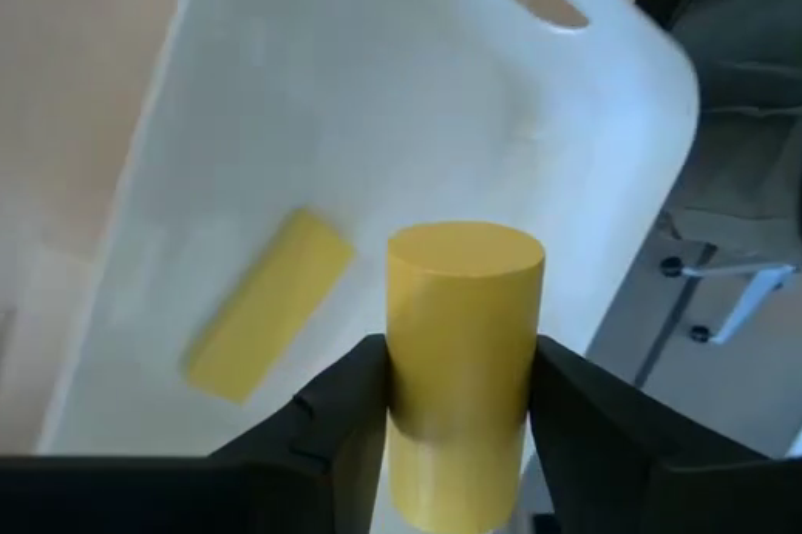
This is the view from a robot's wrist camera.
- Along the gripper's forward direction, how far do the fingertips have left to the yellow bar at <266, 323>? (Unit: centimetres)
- 8.5 centimeters
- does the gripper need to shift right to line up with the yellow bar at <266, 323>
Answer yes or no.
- no
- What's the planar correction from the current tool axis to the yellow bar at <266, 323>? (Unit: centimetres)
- left by 7.0 centimeters; down by 3.1 centimeters
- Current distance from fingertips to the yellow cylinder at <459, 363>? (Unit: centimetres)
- 2.2 centimeters
